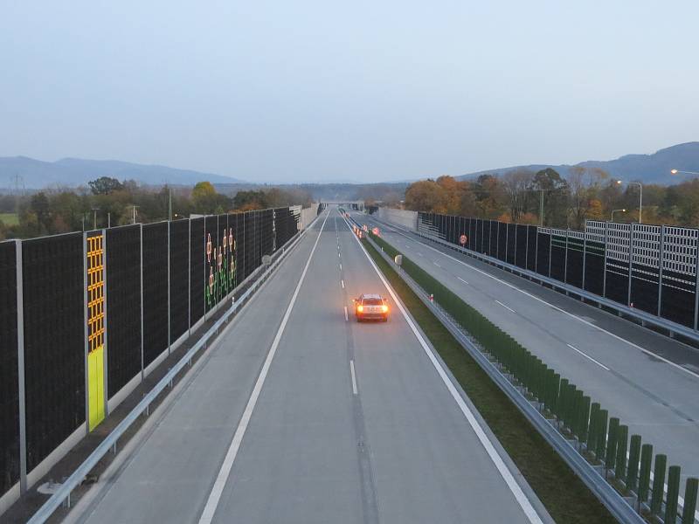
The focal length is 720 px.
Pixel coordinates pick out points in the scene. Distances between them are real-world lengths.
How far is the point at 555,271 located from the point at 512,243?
10.5 metres

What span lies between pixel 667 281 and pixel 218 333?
691 inches

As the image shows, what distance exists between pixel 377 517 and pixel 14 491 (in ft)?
17.9

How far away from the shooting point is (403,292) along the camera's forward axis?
41.0m

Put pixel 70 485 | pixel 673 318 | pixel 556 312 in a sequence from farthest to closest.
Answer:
pixel 556 312 → pixel 673 318 → pixel 70 485

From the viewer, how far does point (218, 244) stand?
3209 cm

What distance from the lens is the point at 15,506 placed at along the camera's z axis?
10.7m

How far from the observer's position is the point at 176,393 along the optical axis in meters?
18.3

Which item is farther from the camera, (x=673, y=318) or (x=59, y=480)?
(x=673, y=318)

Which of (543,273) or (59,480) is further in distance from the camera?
(543,273)

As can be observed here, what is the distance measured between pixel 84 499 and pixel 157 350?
985cm

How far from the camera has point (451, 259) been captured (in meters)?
65.3

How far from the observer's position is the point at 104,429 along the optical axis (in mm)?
14992

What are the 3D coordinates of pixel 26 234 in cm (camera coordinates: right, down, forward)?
(-1453, -124, 3228)

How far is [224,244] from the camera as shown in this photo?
33906 millimetres

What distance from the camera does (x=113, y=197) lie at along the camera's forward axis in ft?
239

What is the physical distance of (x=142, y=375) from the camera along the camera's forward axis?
19094 mm

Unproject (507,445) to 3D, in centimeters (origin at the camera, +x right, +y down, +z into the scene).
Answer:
(318, 370, 1445)

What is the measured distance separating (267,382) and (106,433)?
5.51 meters

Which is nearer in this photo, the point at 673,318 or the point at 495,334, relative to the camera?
the point at 495,334

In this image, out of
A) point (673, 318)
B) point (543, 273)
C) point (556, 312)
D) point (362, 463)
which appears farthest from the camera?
point (543, 273)

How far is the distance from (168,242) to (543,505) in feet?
48.0

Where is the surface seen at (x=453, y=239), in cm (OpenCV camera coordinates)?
(1145, -246, 7931)
